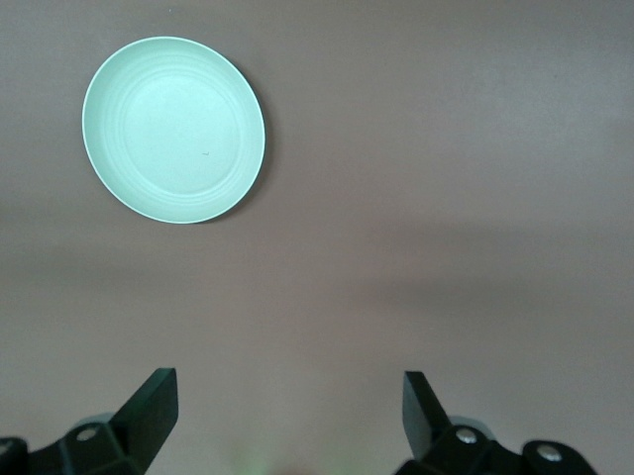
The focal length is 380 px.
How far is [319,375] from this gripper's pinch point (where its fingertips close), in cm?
46.0

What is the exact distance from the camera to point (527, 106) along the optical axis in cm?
49.9

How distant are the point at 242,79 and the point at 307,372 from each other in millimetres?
429

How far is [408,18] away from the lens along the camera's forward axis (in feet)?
1.541

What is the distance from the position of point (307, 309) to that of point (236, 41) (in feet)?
1.222

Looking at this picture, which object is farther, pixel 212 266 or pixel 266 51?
pixel 212 266

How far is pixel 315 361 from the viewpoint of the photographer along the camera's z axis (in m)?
0.591

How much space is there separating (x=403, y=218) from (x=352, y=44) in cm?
23.5

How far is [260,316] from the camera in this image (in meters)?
0.569

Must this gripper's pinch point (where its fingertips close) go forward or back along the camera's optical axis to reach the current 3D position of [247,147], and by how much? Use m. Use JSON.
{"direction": "forward", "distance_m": 0.330}

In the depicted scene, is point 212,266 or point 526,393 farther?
point 526,393

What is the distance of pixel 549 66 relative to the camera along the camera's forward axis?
1.597ft

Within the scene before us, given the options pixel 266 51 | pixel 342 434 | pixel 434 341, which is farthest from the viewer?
pixel 342 434

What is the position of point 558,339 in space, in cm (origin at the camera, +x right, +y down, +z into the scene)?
(37.0, 15.7, 58.8)

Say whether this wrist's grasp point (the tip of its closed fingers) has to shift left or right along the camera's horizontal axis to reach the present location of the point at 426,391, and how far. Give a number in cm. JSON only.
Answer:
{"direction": "right", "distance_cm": 4.7}

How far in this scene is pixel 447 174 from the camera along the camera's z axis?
0.520 metres

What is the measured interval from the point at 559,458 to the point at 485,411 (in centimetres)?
61.5

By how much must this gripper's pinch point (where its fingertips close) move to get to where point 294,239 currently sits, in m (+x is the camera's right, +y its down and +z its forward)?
(-0.024, -0.058, 0.376)

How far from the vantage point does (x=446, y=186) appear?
1.720ft

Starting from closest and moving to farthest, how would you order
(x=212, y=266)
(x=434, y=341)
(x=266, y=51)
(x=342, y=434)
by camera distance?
1. (x=266, y=51)
2. (x=212, y=266)
3. (x=434, y=341)
4. (x=342, y=434)

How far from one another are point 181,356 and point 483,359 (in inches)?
18.41

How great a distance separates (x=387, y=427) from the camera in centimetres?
62.6

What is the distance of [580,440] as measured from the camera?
0.641m

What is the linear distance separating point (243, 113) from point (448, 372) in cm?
49.0

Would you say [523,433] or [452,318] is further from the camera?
[523,433]

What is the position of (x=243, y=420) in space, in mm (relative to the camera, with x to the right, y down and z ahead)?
(-124, 293, 617)

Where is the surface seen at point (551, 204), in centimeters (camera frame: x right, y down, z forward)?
(32.5, -4.9, 53.3)
